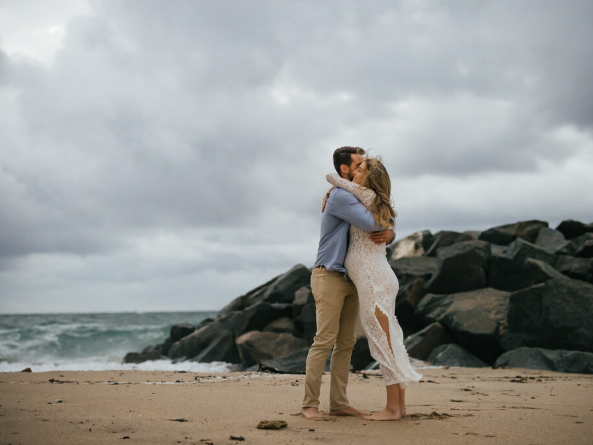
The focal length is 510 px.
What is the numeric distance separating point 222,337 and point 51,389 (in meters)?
6.72

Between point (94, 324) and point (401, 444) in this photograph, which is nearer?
point (401, 444)

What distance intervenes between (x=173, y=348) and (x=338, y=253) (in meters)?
10.8

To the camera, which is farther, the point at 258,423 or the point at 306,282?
the point at 306,282

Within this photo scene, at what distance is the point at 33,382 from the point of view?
5.89 meters

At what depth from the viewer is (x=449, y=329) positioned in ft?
28.7

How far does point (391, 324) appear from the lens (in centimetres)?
359

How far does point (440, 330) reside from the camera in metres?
8.74

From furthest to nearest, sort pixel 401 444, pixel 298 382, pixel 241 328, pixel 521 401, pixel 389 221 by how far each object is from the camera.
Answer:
pixel 241 328 > pixel 298 382 > pixel 521 401 > pixel 389 221 > pixel 401 444

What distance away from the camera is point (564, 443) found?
2.75m

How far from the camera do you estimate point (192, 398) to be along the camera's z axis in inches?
178

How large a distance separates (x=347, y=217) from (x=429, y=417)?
1.51m

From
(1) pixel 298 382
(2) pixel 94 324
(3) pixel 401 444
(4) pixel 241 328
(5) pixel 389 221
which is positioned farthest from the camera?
(2) pixel 94 324

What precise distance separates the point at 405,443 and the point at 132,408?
2.15 meters

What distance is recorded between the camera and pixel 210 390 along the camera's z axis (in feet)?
16.8

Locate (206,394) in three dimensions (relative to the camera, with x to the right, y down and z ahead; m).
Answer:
(-0.84, 1.62, 4.81)

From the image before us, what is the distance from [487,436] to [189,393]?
2935mm

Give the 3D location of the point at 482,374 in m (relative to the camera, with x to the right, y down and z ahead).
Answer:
(2.45, 2.02, 6.73)

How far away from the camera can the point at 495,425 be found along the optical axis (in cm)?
319

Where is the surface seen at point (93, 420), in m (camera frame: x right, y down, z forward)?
(-1.31, 1.28, 3.30)

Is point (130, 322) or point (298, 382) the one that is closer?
point (298, 382)

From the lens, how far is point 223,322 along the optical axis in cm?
1276

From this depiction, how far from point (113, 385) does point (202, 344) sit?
723cm
